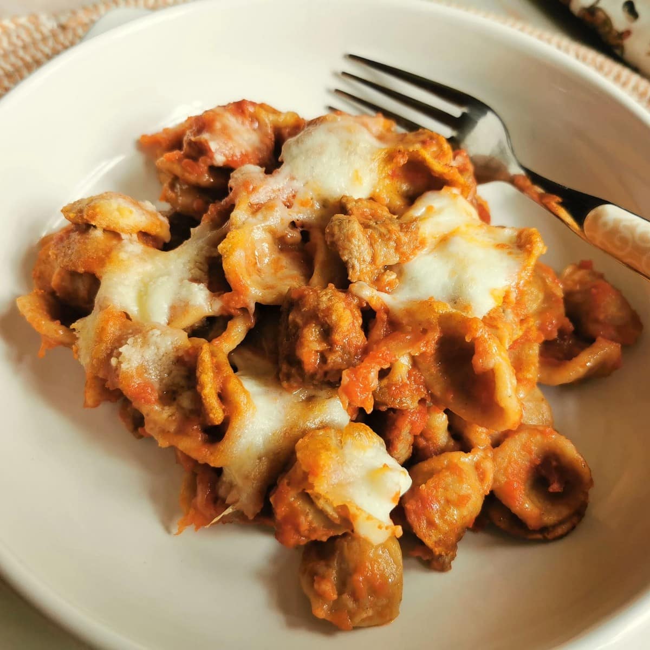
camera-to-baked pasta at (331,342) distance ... 20.1 cm
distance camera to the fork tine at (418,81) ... 27.4 cm
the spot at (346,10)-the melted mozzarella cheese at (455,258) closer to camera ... the melted mozzarella cheese at (455,258)
